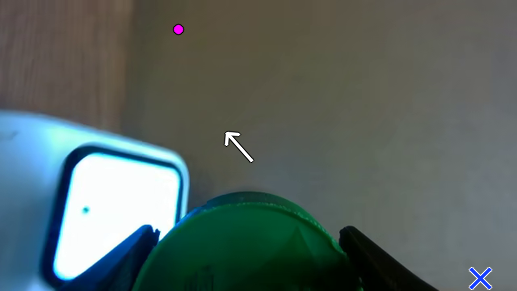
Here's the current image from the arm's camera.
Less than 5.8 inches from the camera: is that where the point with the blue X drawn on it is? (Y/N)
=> N
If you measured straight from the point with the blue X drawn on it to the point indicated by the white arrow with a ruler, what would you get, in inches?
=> 9.4
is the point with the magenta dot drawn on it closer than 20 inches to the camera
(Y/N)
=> Y
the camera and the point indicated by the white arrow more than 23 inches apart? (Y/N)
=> N
